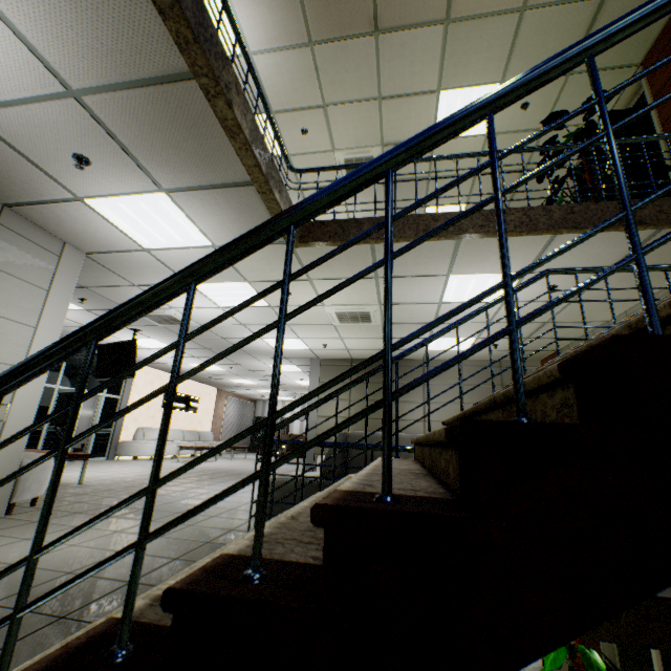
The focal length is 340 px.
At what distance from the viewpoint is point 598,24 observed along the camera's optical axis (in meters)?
4.74

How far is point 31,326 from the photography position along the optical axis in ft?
13.2

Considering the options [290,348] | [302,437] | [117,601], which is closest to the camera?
[117,601]

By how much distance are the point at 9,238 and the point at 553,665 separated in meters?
9.87

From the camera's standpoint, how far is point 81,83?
2.35 meters

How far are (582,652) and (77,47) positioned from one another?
9466 mm

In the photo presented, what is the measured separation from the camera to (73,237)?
14.0 feet

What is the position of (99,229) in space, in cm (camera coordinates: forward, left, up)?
(407, 287, 129)

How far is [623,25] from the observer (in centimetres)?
98

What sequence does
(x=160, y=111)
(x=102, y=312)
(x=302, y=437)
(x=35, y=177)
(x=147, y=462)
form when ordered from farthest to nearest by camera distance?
1. (x=302, y=437)
2. (x=147, y=462)
3. (x=102, y=312)
4. (x=35, y=177)
5. (x=160, y=111)

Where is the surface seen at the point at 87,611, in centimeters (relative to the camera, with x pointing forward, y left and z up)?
(190, 140, -156)

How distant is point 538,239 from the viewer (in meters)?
3.80

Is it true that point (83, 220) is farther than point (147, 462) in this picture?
No

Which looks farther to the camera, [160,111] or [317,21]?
[317,21]

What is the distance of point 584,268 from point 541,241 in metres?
0.73

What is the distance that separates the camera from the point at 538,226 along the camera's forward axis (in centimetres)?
352

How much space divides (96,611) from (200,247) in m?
3.69

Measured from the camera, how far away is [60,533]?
326cm

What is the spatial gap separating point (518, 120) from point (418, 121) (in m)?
1.81

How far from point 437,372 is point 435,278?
429 cm

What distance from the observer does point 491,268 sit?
4477 mm

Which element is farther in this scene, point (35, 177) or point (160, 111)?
point (35, 177)

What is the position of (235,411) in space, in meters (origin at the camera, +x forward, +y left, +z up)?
(19.31, 5.76, -4.38)
